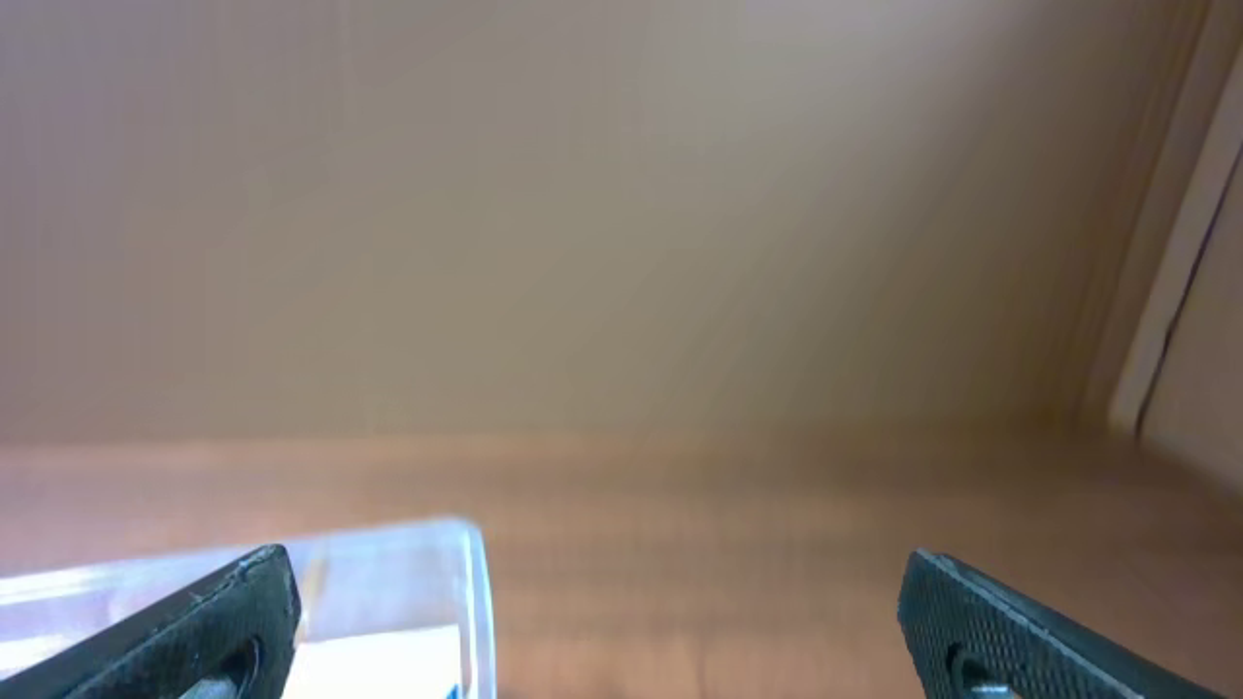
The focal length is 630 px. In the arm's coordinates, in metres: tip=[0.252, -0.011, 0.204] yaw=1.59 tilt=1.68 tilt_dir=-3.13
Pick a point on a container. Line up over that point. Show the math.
Container: pixel (418, 569)
Where the gripper would land: below the picture
Error right in the picture ≈ -0.109 m
Error up in the picture ≈ 0.201 m
Picture right, in the arm's axes = (cos(yaw), sin(yaw)) = (cos(1.59), sin(1.59)) = (-0.019, 1.000)
Picture up, in the arm's axes = (-sin(yaw), cos(yaw)) = (-1.000, -0.019)
Move = error right × picture right + error up × picture up = -0.109 × (-0.019, 1.000) + 0.201 × (-1.000, -0.019) = (-0.199, -0.113) m
Goal = tip + move = (0.252, -0.011) + (-0.199, -0.113) = (0.053, -0.124) m
Length of the move = √((-0.199)² + (-0.113)²) = 0.229 m
Lined up before moving (within 0.02 m)? 0.229 ≥ 0.02, so no
